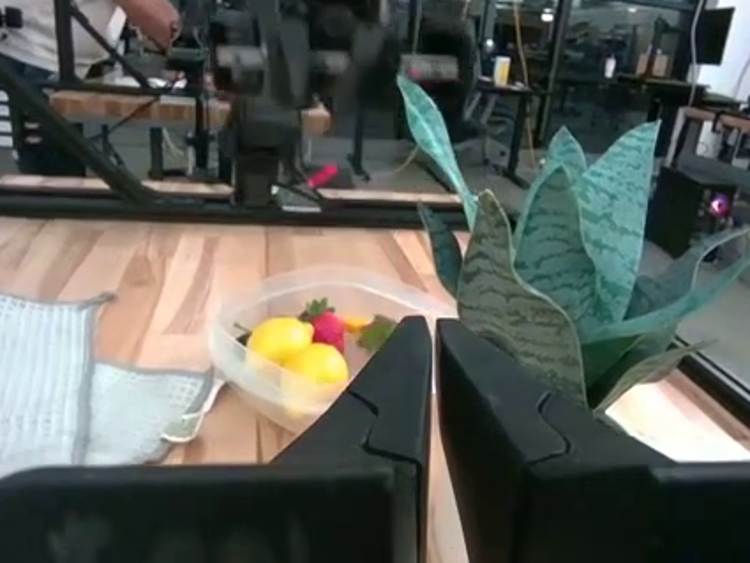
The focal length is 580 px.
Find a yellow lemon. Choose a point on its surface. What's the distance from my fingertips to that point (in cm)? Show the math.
Where the fingertips would meet: at (446, 342), depth: about 10.9 cm
Yellow lemon: at (281, 334), depth: about 40.2 cm
Forward = object depth - fingertip depth = 40.2 - 10.9 = 29.3 cm
Right of the fingertips: about -8.7 cm
Down from the fingertips: about 4.5 cm
Total distance = sqrt(forward^2 + right^2 + down^2) = sqrt(29.3^2 + (-8.7)^2 + 4.5^2) = 30.9 cm
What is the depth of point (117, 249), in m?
0.622
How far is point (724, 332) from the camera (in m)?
2.675
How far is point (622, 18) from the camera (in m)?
4.215
